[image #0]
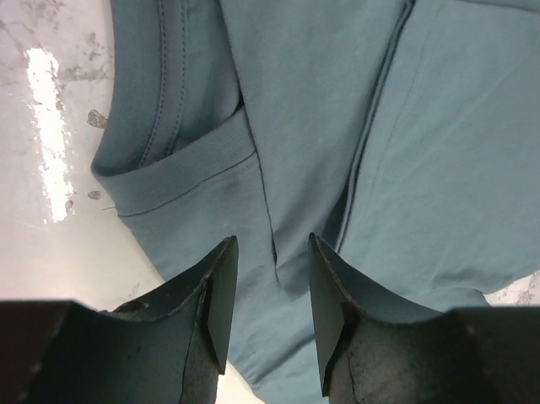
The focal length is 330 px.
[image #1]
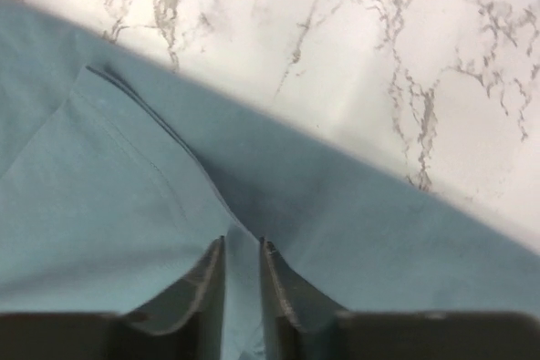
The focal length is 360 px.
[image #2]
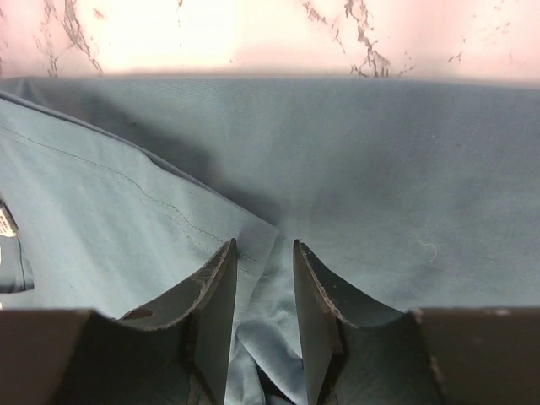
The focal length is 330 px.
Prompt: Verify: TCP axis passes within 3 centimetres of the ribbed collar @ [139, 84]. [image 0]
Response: no

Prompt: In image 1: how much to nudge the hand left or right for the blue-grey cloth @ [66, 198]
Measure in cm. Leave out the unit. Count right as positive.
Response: -10.3

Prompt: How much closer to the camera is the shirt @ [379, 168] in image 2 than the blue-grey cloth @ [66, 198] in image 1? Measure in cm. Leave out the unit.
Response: 7.1

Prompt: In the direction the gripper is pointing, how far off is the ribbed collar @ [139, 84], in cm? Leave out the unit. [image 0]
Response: 4.5

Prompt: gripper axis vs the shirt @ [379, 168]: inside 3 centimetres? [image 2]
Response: no

